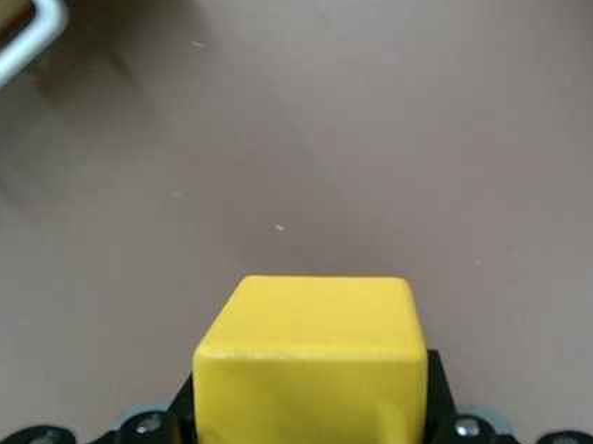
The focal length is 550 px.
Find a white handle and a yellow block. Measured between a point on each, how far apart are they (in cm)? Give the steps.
White handle: at (51, 14), depth ~ 37.0 cm
Yellow block: at (309, 372), depth ~ 11.7 cm
Gap across the image ~ 25.2 cm
Depth gap = 37.0 - 11.7 = 25.3 cm
Distance = sqrt(gap across the image**2 + depth gap**2) = sqrt(25.2**2 + 25.3**2) = 35.7 cm
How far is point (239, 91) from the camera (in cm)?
51.4
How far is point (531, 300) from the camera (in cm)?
52.1
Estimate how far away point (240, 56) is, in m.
0.51
